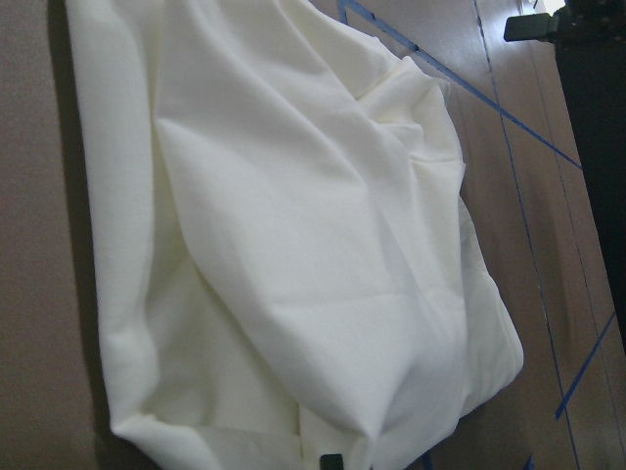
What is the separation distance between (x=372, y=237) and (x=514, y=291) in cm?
36.1

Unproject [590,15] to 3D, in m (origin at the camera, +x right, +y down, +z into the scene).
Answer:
(0.254, -0.204, 0.414)

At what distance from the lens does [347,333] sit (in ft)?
0.577

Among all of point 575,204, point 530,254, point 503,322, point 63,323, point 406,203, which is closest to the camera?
point 63,323

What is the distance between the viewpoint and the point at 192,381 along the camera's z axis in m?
0.164

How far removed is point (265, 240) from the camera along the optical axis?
171 millimetres

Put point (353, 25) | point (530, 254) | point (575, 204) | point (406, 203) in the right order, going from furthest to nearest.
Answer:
point (575, 204)
point (530, 254)
point (353, 25)
point (406, 203)

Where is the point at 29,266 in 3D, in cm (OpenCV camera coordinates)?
(-8.1, 0.8, 13.0)

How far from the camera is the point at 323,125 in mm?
228

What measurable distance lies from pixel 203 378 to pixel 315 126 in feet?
0.414

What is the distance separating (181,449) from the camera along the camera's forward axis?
0.150 m

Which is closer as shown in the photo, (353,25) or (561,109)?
(353,25)

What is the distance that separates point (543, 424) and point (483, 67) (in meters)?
0.445

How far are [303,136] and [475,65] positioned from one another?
1.493 ft

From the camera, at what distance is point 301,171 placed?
0.665ft

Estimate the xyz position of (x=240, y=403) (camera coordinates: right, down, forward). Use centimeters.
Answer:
(-2.7, 6.1, 16.7)

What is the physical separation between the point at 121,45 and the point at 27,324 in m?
0.097

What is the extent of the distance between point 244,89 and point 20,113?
0.082 m

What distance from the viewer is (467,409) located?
310 mm

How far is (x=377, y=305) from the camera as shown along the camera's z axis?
0.637ft

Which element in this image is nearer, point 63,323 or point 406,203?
point 63,323

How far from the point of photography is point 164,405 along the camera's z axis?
0.155 meters

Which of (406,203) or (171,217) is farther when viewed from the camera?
(406,203)
